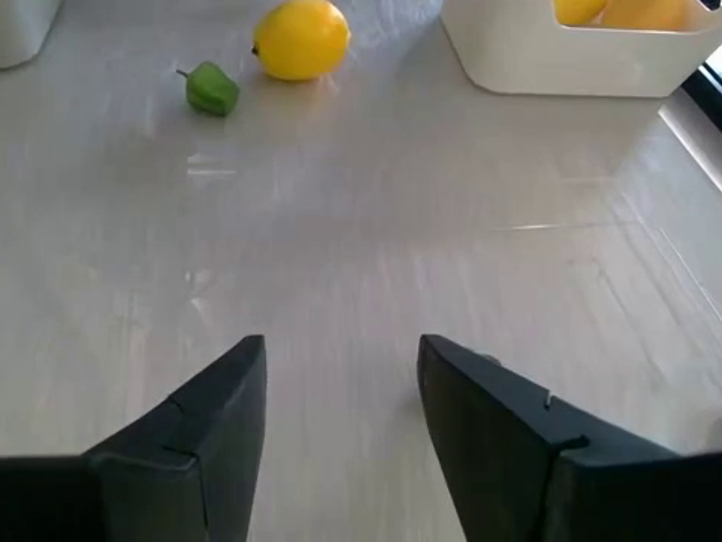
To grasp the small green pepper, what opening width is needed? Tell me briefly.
Something like 3.2 centimetres.

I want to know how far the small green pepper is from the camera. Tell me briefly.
The depth is 30.8 centimetres.

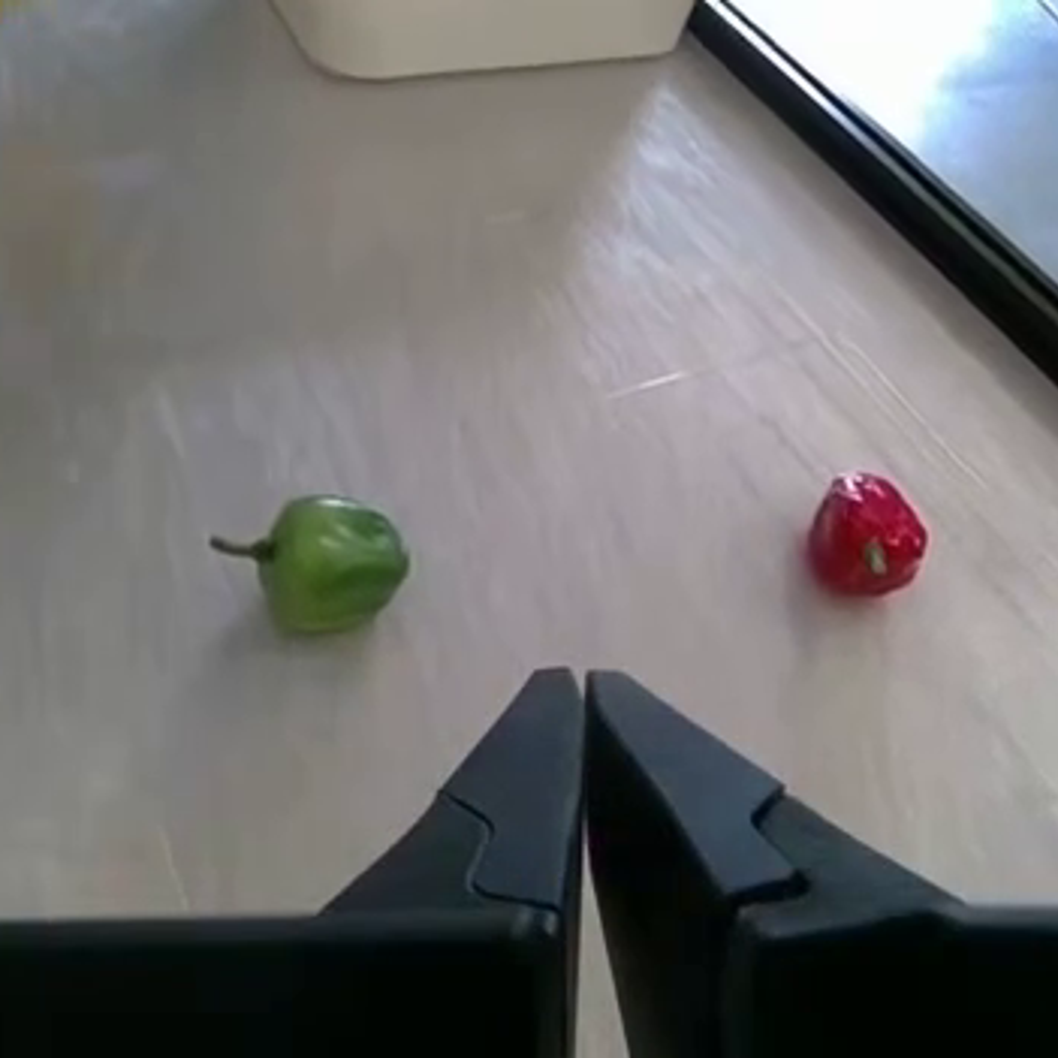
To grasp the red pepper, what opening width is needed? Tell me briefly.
Something like 3.0 centimetres.

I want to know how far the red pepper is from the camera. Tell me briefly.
The depth is 26.5 centimetres.

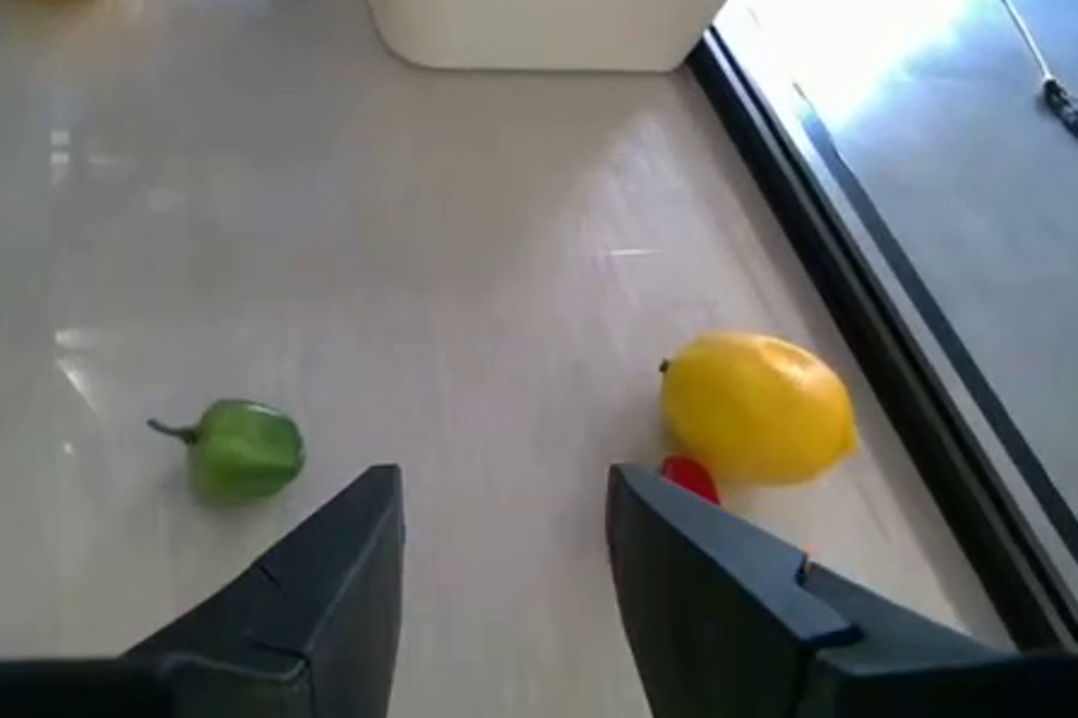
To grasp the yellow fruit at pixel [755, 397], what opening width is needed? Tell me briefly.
Something like 6.5 centimetres.

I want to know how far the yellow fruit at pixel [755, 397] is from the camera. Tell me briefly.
The depth is 26.8 centimetres.

